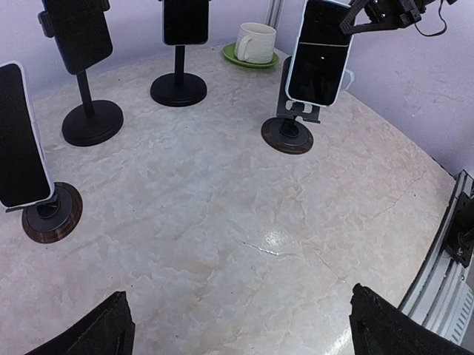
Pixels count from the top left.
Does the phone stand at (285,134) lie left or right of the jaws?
Right

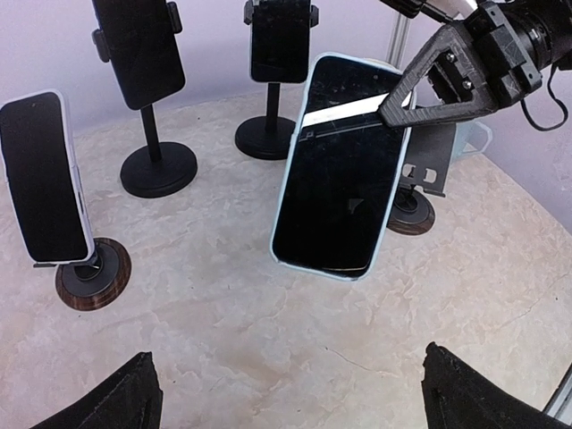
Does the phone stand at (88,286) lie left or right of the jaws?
Left

